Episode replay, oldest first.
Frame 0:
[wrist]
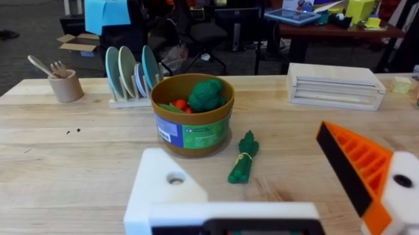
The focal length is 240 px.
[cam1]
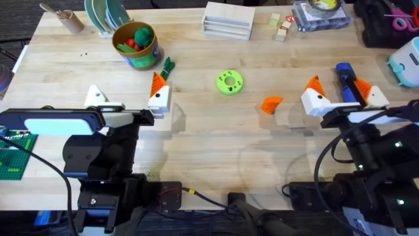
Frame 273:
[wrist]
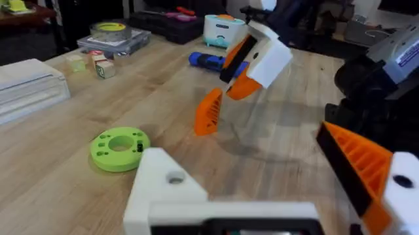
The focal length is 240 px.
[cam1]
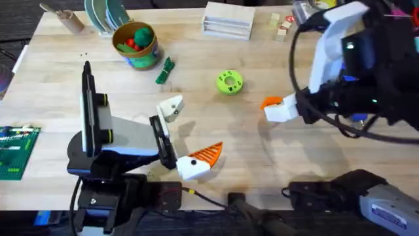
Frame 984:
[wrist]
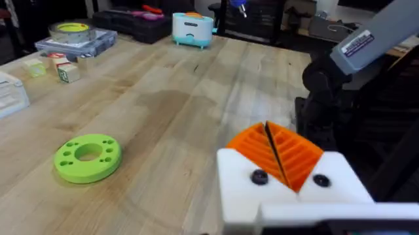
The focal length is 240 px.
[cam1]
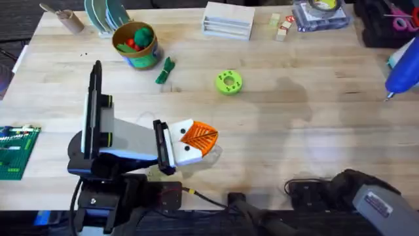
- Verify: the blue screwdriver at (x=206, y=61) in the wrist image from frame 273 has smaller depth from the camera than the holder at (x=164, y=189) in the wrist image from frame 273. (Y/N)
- N
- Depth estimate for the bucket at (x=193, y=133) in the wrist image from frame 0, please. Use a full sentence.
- The depth of the bucket at (x=193, y=133) in the wrist image from frame 0 is 366 millimeters.
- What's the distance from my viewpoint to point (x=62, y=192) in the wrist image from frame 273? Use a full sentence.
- The camera depth at point (x=62, y=192) in the wrist image from frame 273 is 316 millimeters.
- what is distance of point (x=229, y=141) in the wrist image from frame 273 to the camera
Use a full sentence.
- The distance from the camera to point (x=229, y=141) in the wrist image from frame 273 comes out to 433 millimeters.
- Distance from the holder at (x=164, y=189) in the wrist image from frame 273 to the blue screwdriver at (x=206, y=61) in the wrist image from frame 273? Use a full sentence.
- The distance of the blue screwdriver at (x=206, y=61) in the wrist image from frame 273 from the holder at (x=164, y=189) in the wrist image from frame 273 is about 543 millimeters.
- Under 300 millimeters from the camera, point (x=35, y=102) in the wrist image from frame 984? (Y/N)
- N
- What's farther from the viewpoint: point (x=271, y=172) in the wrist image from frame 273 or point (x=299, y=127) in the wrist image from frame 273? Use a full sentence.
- Between point (x=271, y=172) in the wrist image from frame 273 and point (x=299, y=127) in the wrist image from frame 273, the more distant from the lens is point (x=299, y=127) in the wrist image from frame 273.
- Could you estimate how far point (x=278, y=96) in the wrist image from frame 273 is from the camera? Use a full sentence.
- Point (x=278, y=96) in the wrist image from frame 273 is at a depth of 591 millimeters.
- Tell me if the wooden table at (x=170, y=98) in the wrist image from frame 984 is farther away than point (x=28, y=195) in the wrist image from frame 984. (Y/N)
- Y
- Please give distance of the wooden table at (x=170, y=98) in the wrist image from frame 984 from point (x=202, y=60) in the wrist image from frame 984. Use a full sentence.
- From the wooden table at (x=170, y=98) in the wrist image from frame 984 to point (x=202, y=60) in the wrist image from frame 984 it is 246 millimeters.
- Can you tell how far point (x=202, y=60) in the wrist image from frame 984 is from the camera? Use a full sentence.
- In camera coordinates, point (x=202, y=60) in the wrist image from frame 984 has a depth of 730 millimeters.
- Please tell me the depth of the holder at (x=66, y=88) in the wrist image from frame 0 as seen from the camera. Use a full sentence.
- The distance between the lens and the holder at (x=66, y=88) in the wrist image from frame 0 is 543 millimeters.
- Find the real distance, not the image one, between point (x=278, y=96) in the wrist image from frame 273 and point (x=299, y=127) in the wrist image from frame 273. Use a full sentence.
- The estimated distance from point (x=299, y=127) in the wrist image from frame 273 to point (x=278, y=96) in the wrist image from frame 273 is 126 millimeters.
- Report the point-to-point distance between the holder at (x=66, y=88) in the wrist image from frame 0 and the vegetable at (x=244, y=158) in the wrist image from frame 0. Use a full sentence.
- The real-world distance between the holder at (x=66, y=88) in the wrist image from frame 0 and the vegetable at (x=244, y=158) in the wrist image from frame 0 is approximately 437 millimeters.
